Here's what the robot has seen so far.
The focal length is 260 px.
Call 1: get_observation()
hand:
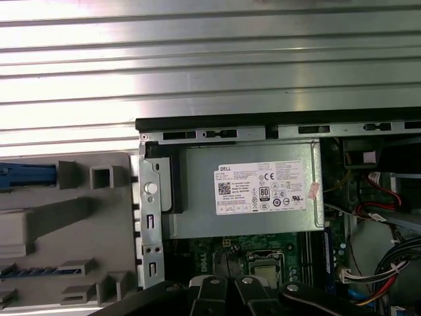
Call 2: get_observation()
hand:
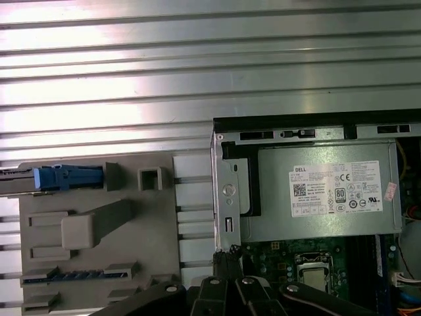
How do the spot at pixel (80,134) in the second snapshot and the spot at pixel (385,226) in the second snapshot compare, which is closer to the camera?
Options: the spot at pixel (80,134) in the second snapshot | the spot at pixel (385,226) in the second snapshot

the spot at pixel (385,226) in the second snapshot

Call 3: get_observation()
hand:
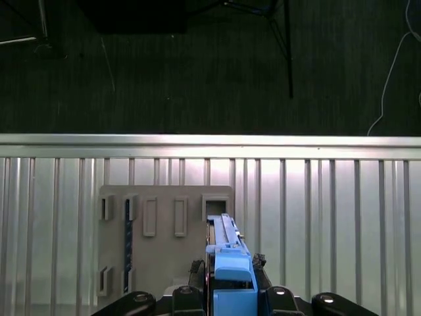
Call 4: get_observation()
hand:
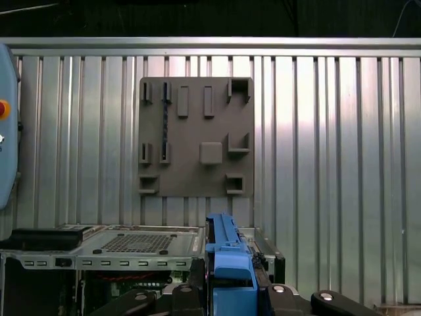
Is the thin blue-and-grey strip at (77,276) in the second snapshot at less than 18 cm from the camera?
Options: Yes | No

No

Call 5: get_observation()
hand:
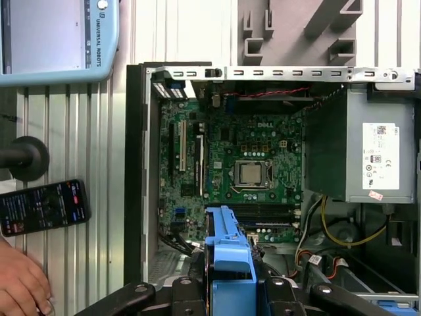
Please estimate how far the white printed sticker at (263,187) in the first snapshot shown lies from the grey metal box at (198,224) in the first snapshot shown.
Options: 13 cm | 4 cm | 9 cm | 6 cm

6 cm

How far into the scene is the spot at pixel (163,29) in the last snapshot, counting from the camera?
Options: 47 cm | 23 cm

47 cm

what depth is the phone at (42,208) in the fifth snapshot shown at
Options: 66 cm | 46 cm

46 cm

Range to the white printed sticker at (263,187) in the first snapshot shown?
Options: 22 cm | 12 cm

22 cm

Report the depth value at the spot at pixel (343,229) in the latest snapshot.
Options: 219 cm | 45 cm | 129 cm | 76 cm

45 cm

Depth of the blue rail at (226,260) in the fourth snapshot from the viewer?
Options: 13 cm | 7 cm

13 cm

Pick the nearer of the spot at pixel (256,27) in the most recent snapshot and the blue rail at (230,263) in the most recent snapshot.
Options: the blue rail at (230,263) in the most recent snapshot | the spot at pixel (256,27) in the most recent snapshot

the blue rail at (230,263) in the most recent snapshot

